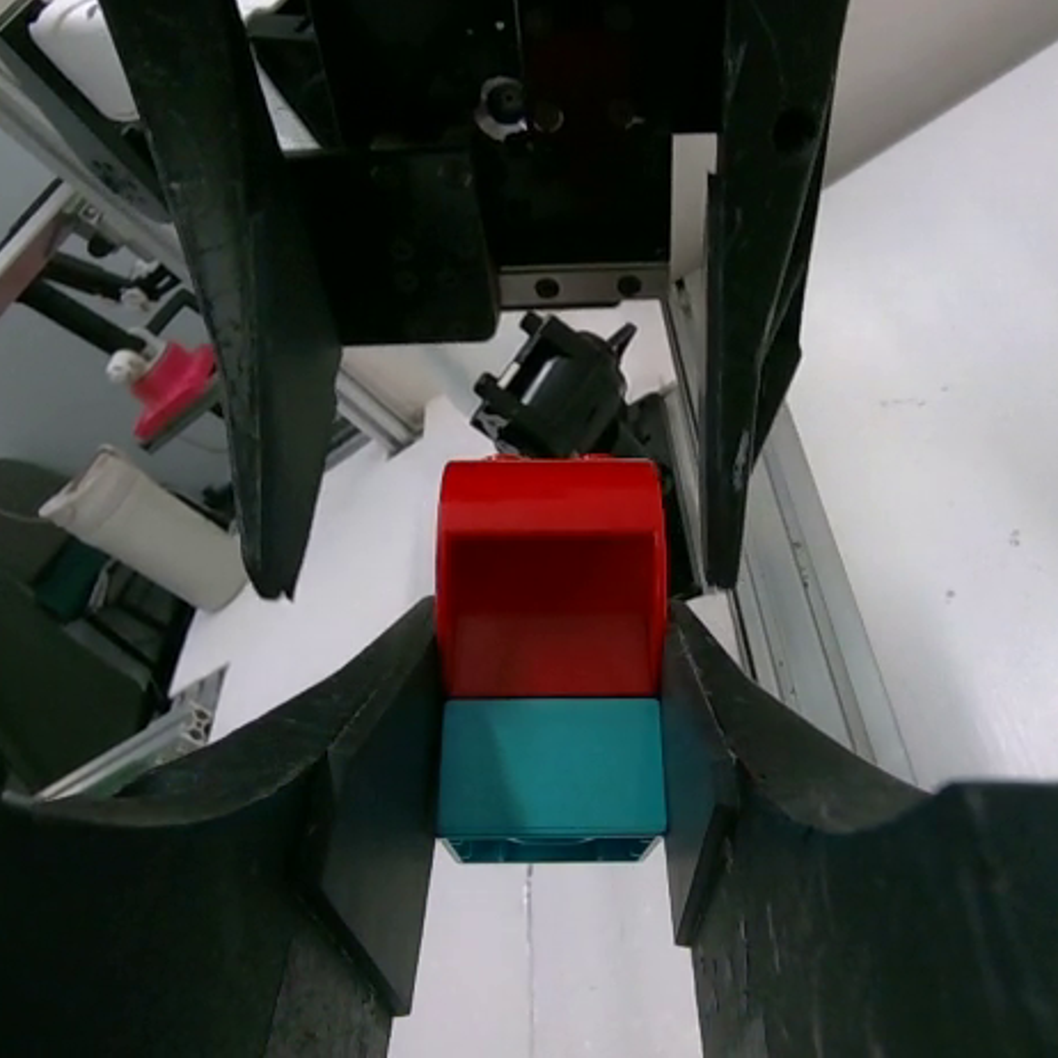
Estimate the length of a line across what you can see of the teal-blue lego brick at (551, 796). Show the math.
Real span ≈ 2.3 cm
Edge pixels: (551, 699), (551, 859)
Span in the image = 859 − 699 = 160 px
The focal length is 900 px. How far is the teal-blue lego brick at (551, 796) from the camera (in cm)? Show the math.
Depth = focal length × real span ÷ span in the image = 900 × 2.3 ÷ 160 = 12.9 cm
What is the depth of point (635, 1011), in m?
0.401
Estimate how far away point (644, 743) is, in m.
0.124
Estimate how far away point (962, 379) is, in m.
0.510
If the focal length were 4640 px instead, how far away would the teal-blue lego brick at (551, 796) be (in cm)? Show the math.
Depth = focal length × real span ÷ span in the image = 4640 × 2.3 ÷ 160 = 66.7 cm
